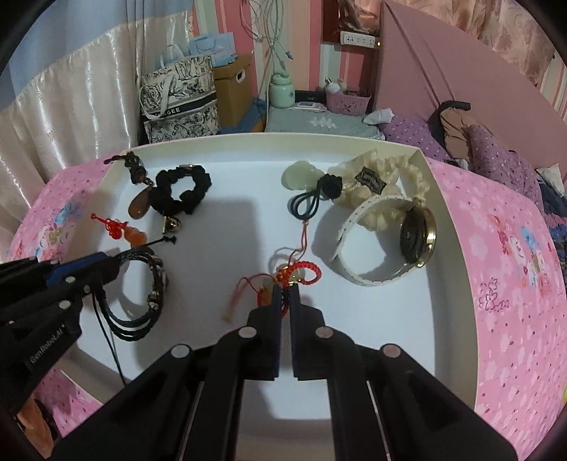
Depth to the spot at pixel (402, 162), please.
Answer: Close to 16.1 centimetres.
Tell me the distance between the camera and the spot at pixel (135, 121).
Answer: 43.9 centimetres.
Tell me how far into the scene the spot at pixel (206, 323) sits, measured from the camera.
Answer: The camera is 13.4 centimetres from the spot at pixel (206, 323).
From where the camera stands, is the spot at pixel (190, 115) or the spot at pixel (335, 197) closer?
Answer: The spot at pixel (335, 197) is the nearer one.
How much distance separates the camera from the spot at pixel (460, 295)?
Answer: Estimated at 11.1 centimetres.
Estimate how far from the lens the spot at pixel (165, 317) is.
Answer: Roughly 13.5 centimetres from the viewpoint.
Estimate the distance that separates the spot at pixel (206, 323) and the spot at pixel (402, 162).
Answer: Straight line: 19.9 centimetres.
